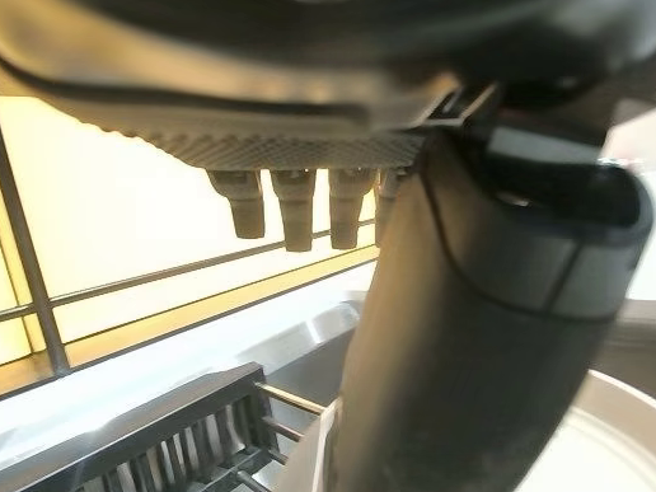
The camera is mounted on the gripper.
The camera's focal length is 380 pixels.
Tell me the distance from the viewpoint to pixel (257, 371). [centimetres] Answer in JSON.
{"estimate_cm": 33.1}
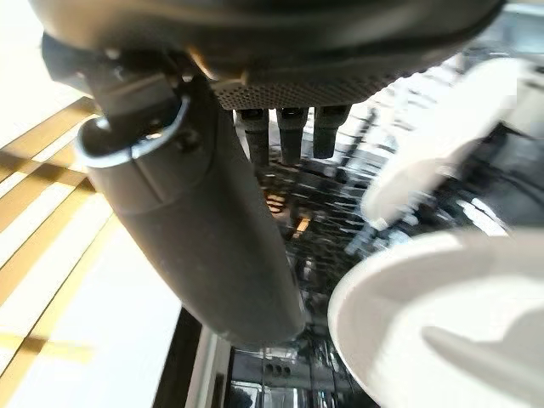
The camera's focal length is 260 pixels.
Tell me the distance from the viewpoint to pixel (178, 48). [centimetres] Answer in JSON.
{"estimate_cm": 4.8}
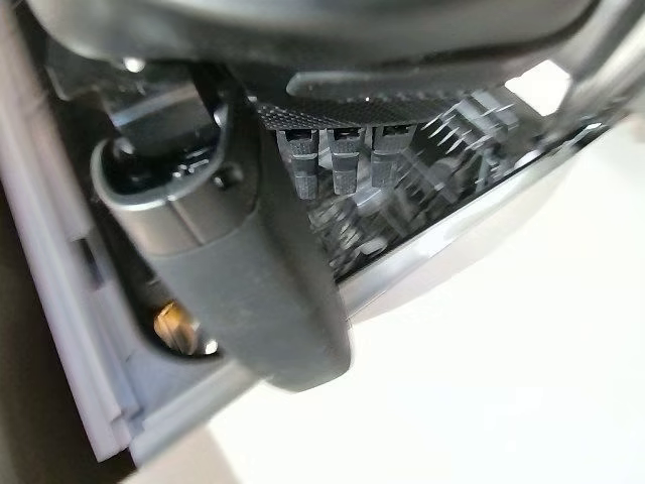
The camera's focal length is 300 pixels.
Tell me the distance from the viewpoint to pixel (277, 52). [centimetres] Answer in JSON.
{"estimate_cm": 5.3}
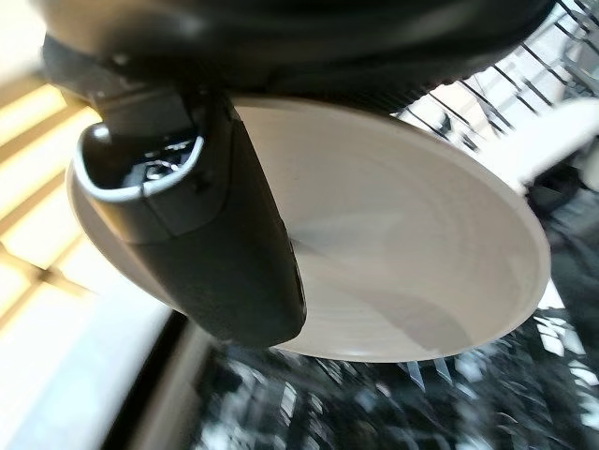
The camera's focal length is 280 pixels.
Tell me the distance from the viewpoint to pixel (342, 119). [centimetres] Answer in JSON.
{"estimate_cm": 7.1}
